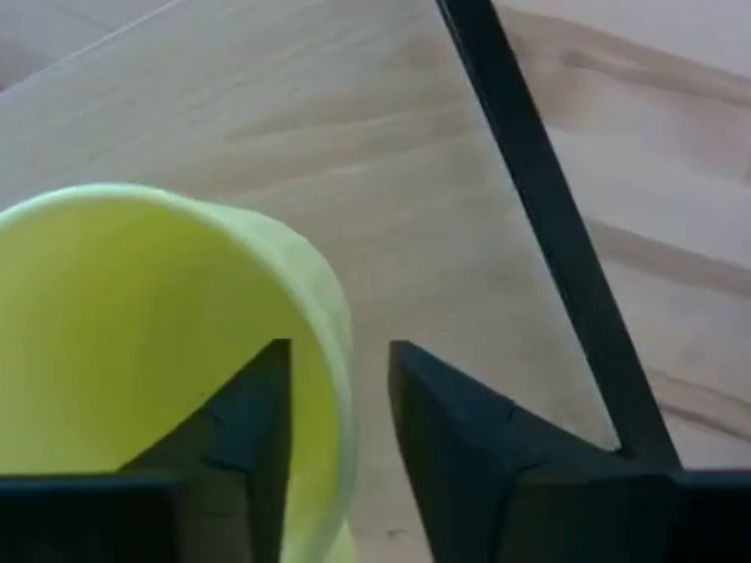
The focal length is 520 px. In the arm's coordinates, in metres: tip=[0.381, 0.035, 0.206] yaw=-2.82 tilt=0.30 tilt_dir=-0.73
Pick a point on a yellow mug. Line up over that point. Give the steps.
Yellow mug: at (101, 305)
Going straight down, the gripper lands at: (355, 364)
Gap right in the image: about -0.059 m
Gap up in the image: about 0.010 m
Image right, in the arm's axes = (cos(yaw), sin(yaw)) = (cos(-2.82), sin(-2.82)) = (-0.949, -0.316)
Image up, in the arm's axes = (-sin(yaw), cos(yaw)) = (0.316, -0.949)
Move = gap right * image right + gap up * image up = -0.059 * (-0.949, -0.316) + 0.010 * (0.316, -0.949) = (0.059, 0.009) m
New position = tip + move = (0.381, 0.035) + (0.059, 0.009) = (0.440, 0.044) m
Length of the move = sqrt(0.059^2 + 0.009^2) = 0.060 m
Lined up to begin with (within 0.02 m)? 0.060 >= 0.02, so no
